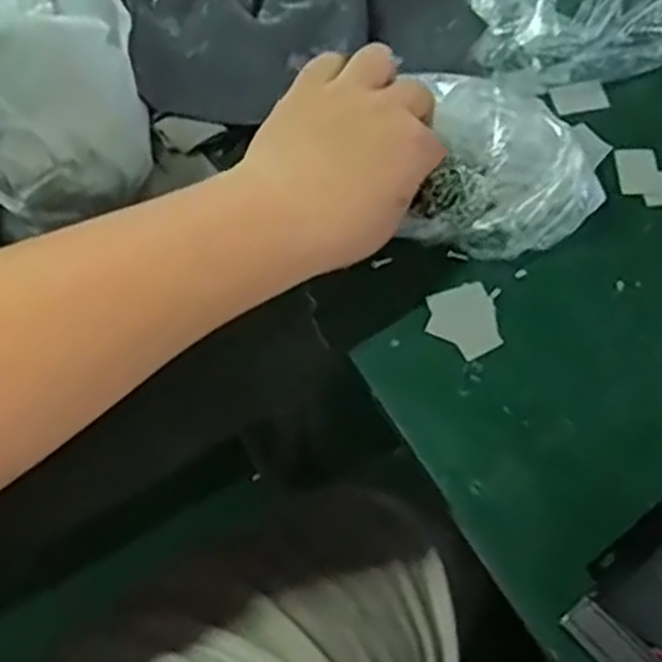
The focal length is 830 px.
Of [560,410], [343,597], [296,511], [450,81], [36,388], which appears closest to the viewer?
[36,388]

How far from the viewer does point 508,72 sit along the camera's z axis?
52.2 cm

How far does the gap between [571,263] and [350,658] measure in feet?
0.911

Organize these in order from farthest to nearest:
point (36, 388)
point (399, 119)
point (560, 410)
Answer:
point (560, 410) → point (399, 119) → point (36, 388)

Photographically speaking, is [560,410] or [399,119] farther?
[560,410]

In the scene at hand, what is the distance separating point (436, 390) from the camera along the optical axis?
444 millimetres

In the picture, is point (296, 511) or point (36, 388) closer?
point (36, 388)

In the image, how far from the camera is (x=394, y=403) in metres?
0.441

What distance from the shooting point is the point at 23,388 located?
1.094ft

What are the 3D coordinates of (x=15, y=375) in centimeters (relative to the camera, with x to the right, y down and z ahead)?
(-12.6, 1.8, 32.9)

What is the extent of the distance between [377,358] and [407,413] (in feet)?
0.111

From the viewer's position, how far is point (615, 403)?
17.21 inches

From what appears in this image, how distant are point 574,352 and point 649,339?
0.041 metres

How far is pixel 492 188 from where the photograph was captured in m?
0.478

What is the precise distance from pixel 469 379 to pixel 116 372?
0.186m

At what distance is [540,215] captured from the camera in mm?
468

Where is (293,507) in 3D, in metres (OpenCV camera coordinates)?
(-0.029, 0.136, 0.654)

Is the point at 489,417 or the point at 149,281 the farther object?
the point at 489,417

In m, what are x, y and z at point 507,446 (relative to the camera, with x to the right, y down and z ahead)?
(0.088, 0.057, 0.428)

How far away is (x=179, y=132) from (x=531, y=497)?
28.6 centimetres

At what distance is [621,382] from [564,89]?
199 millimetres

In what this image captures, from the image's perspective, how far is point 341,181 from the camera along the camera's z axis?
1.207 ft

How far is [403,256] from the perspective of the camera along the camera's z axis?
1.553 ft
